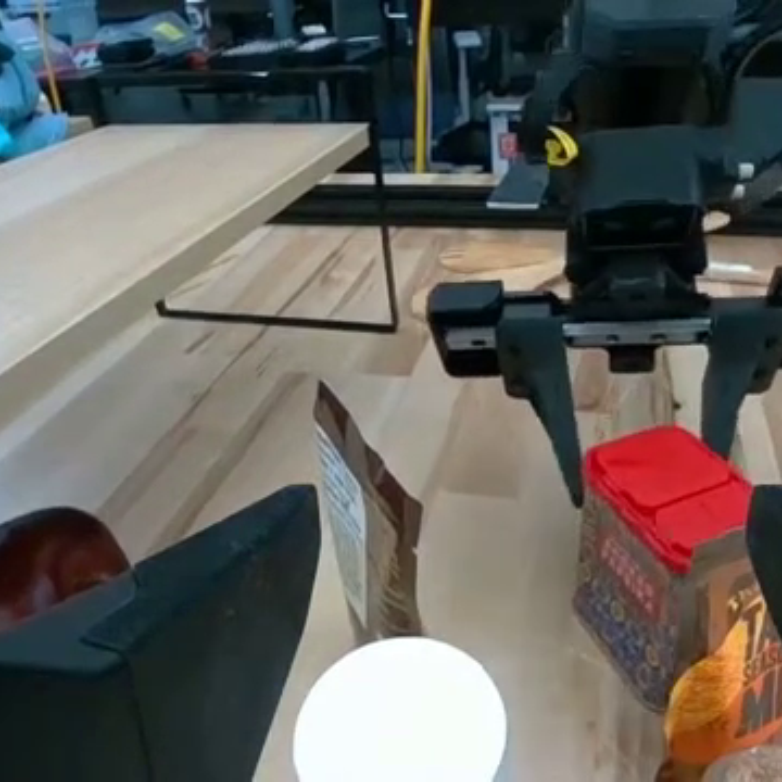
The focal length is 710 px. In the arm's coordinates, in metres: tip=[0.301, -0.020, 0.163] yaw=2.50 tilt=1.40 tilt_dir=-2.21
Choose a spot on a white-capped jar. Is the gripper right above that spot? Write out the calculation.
White-capped jar: at (400, 707)
Where the gripper would land: (514, 755)
Offset right in the image ≈ -0.024 m
Offset up in the image ≈ 0.010 m
Image right, in the arm's axes = (cos(yaw), sin(yaw)) = (cos(2.50), sin(2.50)) = (-0.801, 0.598)
Image up, in the arm's axes = (-sin(yaw), cos(yaw)) = (-0.598, -0.801)
Move = offset right × image right + offset up × image up = -0.024 × (-0.801, 0.598) + 0.010 × (-0.598, -0.801) = (0.013, -0.022) m
New position = tip + move = (0.301, -0.020) + (0.013, -0.022) = (0.314, -0.042) m
Length of the move = √(0.013² + (-0.022)²) = 0.026 m
Lined up (within 0.02 m)? 0.026 ≥ 0.02, so no
